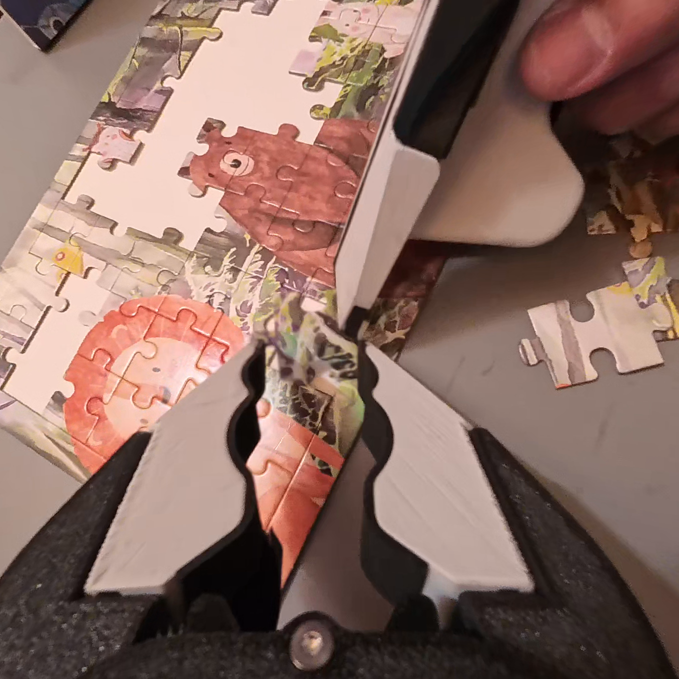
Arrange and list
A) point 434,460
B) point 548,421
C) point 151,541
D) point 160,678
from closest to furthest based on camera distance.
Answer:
point 160,678, point 151,541, point 434,460, point 548,421

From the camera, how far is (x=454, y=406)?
0.150m

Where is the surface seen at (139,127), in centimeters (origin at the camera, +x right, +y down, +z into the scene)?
(-10.9, -11.2, 22.6)

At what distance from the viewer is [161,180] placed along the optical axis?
214 millimetres

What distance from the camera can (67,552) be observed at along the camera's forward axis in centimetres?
6.0

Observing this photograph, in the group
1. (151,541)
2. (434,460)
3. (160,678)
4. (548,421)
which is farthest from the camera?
(548,421)

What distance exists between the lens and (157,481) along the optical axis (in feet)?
0.246

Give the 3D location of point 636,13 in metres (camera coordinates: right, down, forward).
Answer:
(0.058, -0.063, 0.091)

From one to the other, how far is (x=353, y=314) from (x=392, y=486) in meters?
0.075

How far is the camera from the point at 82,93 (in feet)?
0.809

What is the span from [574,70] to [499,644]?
114 mm

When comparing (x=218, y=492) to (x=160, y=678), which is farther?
(x=218, y=492)

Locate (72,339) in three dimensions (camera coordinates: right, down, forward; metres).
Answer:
(-0.132, 0.001, 0.192)

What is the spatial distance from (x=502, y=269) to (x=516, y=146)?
0.184ft

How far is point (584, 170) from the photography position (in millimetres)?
171

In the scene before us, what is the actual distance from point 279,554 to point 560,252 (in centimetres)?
15.6

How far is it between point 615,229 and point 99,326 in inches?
8.79

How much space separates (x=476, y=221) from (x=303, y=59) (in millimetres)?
152

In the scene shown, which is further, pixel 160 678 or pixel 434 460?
pixel 434 460

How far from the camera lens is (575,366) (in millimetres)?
147

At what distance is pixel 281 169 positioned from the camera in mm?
200

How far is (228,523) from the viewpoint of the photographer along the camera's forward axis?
67 mm

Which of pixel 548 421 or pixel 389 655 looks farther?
pixel 548 421
